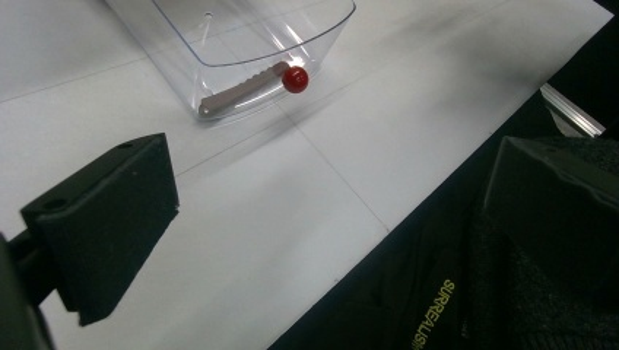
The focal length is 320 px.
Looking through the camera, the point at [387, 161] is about 9 inches away.
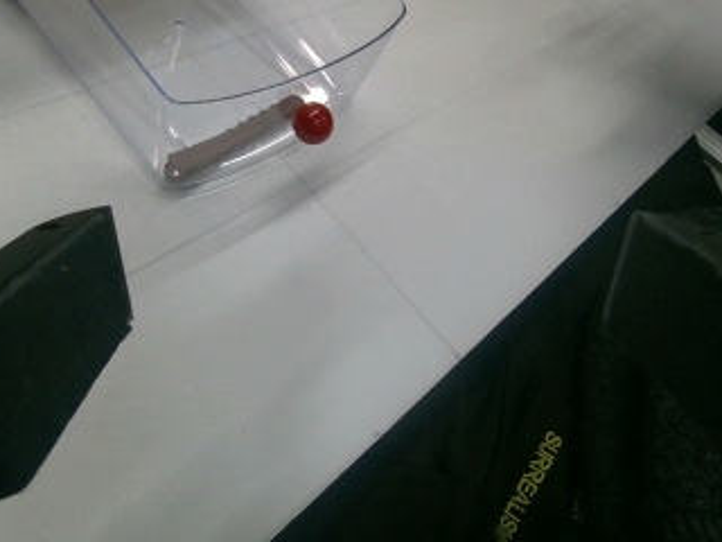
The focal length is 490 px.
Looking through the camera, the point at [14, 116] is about 8 inches away.
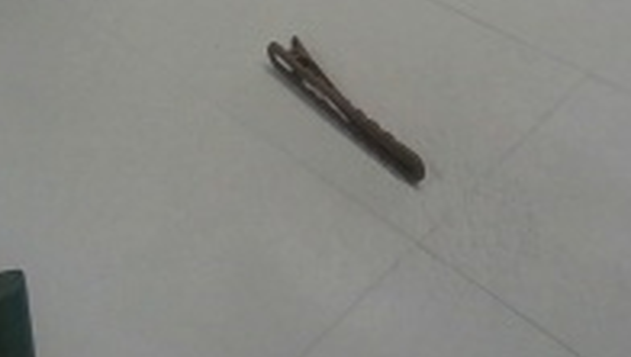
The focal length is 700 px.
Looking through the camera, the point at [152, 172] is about 10 inches away.
